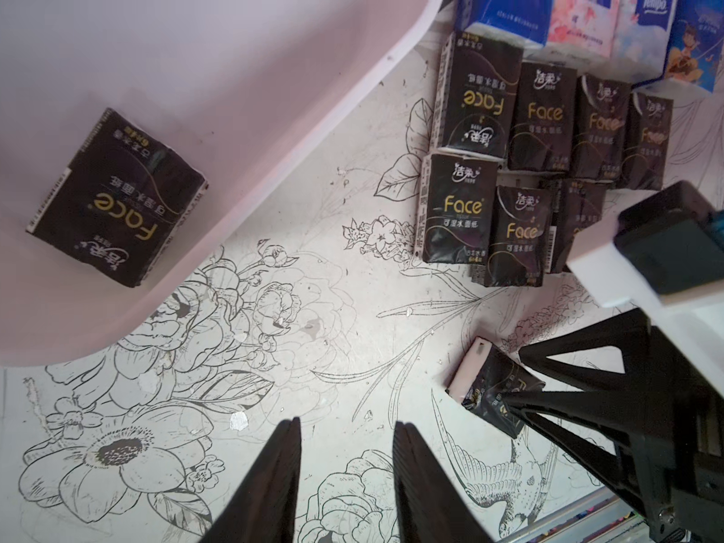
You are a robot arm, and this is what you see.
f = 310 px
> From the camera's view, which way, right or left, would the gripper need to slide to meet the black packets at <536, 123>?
right
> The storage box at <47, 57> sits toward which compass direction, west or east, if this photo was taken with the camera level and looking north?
west
